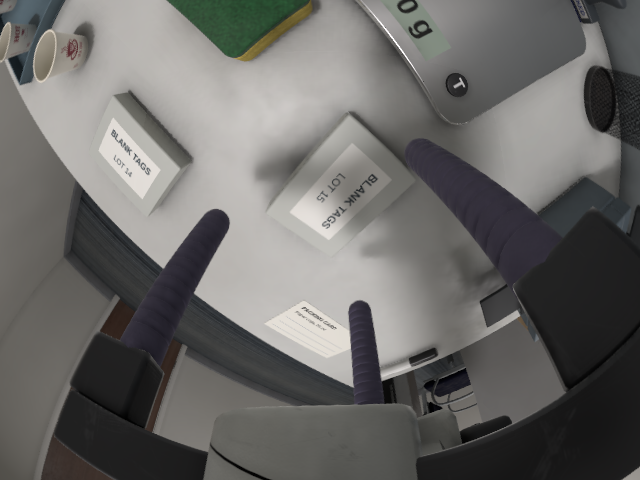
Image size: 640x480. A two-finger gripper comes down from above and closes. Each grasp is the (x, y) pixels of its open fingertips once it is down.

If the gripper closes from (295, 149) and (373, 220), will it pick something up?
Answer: Yes

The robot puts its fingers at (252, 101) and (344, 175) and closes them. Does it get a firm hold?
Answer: No

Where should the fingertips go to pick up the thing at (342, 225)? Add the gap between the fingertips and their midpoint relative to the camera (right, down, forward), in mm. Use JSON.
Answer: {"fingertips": [[293, 151], [376, 219]], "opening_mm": 90, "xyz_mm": [14, -42, 187]}

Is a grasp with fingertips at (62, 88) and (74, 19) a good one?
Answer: Yes

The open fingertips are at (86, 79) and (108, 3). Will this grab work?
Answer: No

